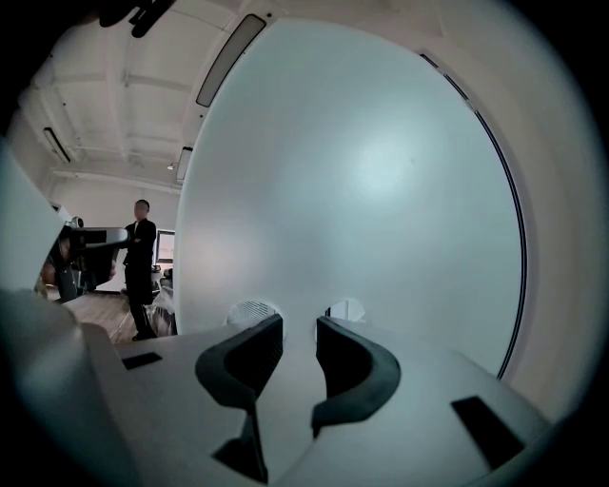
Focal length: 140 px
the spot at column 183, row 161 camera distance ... 1.9 metres
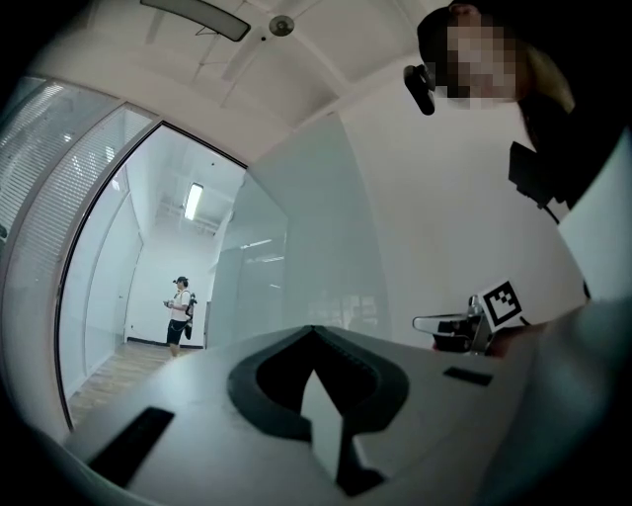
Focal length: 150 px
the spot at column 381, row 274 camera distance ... 0.4 metres
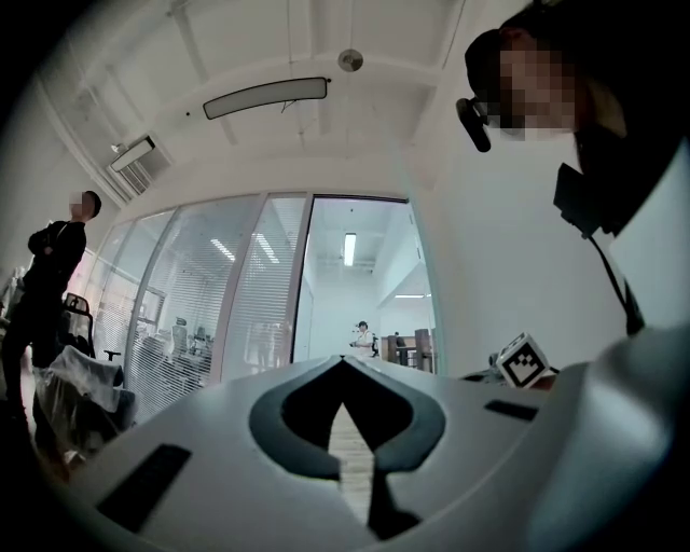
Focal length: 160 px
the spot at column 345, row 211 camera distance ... 3.2 metres
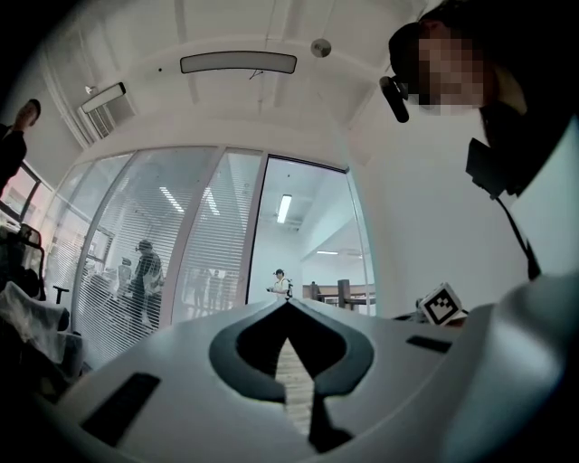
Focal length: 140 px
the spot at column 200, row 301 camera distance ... 0.7 metres
